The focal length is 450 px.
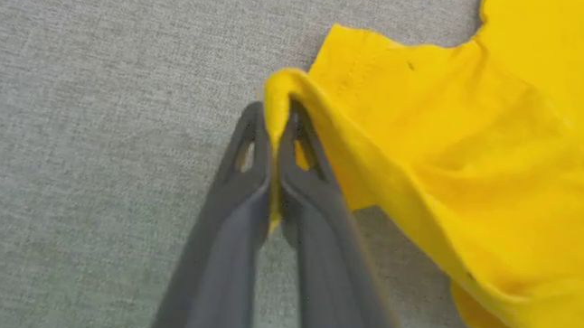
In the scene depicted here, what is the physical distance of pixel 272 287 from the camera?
0.460 feet

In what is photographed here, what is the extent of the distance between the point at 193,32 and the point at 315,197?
0.10m

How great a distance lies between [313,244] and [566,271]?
0.13 m

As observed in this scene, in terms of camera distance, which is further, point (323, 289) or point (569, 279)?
point (569, 279)

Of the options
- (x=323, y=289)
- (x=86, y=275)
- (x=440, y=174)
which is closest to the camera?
(x=323, y=289)

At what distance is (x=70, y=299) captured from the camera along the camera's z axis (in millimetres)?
125

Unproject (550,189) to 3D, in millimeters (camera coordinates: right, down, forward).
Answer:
(91, 8, 165)

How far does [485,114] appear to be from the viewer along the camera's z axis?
6.58 inches

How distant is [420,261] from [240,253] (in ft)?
0.33

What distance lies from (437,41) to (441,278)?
0.09 m

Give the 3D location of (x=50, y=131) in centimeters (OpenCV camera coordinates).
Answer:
(-7.5, -1.0, 13.1)

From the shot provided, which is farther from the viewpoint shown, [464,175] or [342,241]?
[464,175]

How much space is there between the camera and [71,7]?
142 mm

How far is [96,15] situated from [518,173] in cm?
15.7

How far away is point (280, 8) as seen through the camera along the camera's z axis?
6.41 inches

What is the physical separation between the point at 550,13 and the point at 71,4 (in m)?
0.20

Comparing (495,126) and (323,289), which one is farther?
(495,126)

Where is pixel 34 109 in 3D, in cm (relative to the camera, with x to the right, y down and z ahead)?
(-8.1, -1.6, 13.1)

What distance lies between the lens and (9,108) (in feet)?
0.42

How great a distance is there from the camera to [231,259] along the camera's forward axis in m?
0.07

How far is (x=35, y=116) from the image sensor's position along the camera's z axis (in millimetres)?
131

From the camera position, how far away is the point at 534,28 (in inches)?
7.60

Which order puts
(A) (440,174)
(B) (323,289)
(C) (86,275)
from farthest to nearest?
(A) (440,174) → (C) (86,275) → (B) (323,289)
